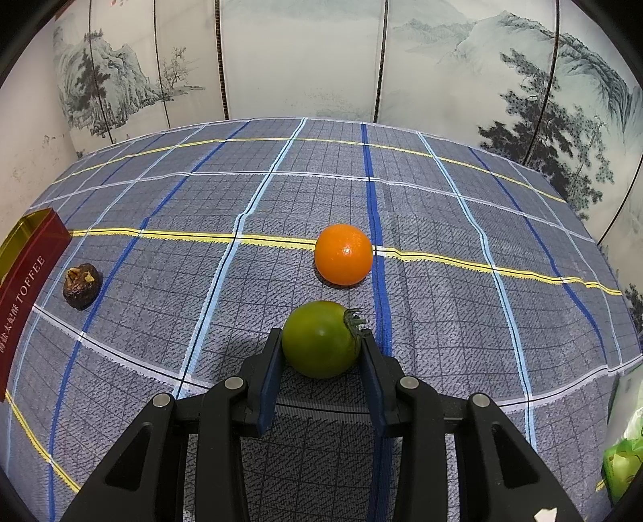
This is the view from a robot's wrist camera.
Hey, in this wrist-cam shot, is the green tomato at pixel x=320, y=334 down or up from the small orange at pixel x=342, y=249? Down.
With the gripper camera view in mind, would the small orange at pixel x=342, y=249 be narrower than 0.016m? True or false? False.
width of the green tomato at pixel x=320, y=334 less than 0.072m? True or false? True.
